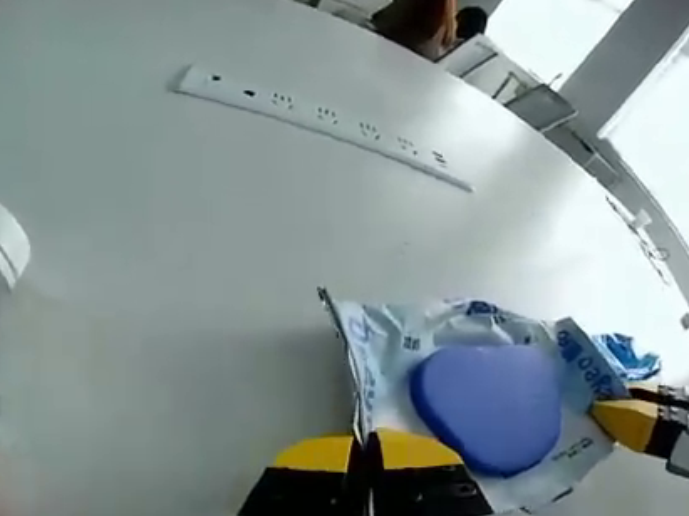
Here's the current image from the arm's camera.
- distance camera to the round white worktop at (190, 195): 17.2 centimeters
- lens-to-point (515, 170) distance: 49.1 centimeters
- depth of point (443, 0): 135.9 centimeters
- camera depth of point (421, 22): 139.5 centimeters
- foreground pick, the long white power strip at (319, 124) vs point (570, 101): the long white power strip at (319, 124)
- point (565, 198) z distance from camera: 57.1 centimeters
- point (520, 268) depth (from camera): 28.9 centimeters
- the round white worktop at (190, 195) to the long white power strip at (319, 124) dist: 14.5 centimeters
